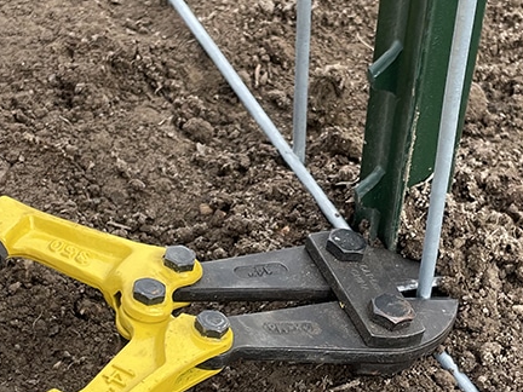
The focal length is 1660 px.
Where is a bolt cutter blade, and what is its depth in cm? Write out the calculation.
Position in the image: (335, 336)
Opposite edges: (207, 363), (449, 332)
Size in the image = √((449 - 207)² + (363 - 332)²) = 244 px
Actual size ≈ 11.0 cm
Depth = focal length × actual size / size in the image = 1660 × 11.0 / 244 = 74.8 cm
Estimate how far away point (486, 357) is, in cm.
78.9
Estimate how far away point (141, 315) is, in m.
0.713
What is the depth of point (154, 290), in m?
0.712
